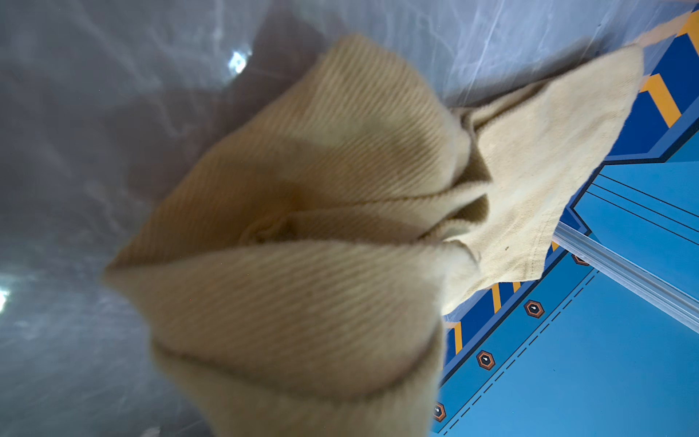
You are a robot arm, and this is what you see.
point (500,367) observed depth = 69.1cm
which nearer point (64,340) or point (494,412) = point (64,340)
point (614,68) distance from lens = 14.4cm
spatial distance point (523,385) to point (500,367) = 5.8cm
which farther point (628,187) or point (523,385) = point (523,385)
